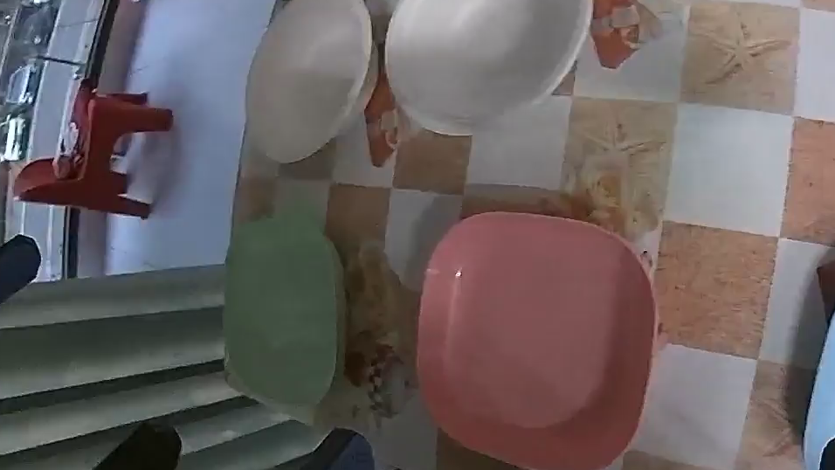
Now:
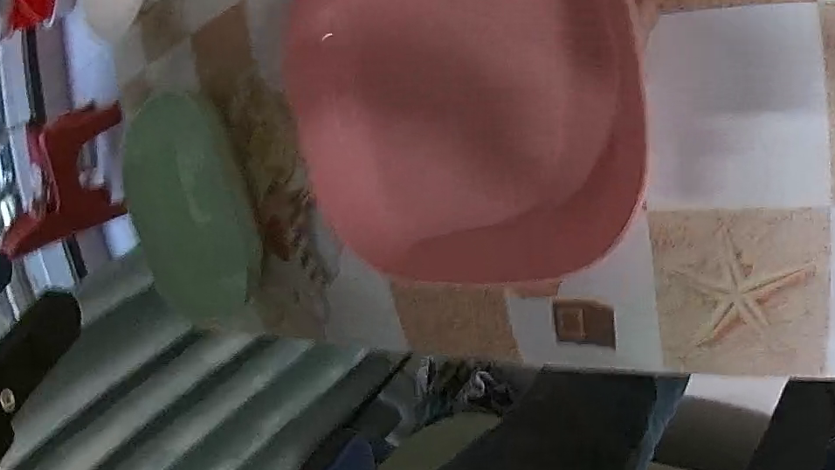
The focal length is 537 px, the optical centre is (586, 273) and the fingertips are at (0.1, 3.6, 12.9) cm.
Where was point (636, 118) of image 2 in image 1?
[638, 401]
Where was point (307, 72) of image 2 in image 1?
[436, 288]
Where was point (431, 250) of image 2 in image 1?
[481, 428]
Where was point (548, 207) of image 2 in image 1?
[566, 429]
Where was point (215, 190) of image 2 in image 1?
[322, 313]
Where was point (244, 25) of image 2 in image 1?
[384, 208]
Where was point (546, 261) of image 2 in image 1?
[556, 461]
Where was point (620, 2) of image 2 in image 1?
[647, 334]
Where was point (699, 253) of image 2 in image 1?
out of view
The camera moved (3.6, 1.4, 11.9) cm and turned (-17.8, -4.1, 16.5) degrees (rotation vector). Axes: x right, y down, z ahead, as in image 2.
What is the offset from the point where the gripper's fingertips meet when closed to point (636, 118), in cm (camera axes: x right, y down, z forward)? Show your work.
Match in image 1: (638, 401)
Lens distortion: too large to triangulate
Depth by eye ≈ 15.1 cm
Right of the camera = (x - centre x) * depth / focal length = (636 - 586) * 15.1 / 537 = 1.4 cm
Down from the camera = (y - centre y) * depth / focal length = (118 - 273) * 15.1 / 537 = -4.4 cm
From the fingertips = (right, down, depth) - fingertips = (1.4, -4.4, 15.1) - (0.1, 3.6, 12.9) = (1.3, -8.0, 2.2) cm
Between the fingers? no
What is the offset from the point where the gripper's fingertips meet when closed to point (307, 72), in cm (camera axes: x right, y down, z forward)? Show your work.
Match in image 1: (436, 288)
Lens distortion: too large to triangulate
Depth by eye ≈ 18.2 cm
Right of the camera ≈ -11.2 cm
Down from the camera ≈ -8.0 cm
From the fingertips = (right, down, depth) - fingertips = (-11.2, -8.0, 18.2) - (0.1, 3.6, 12.9) = (-11.3, -11.6, 5.3) cm
Between the fingers? no
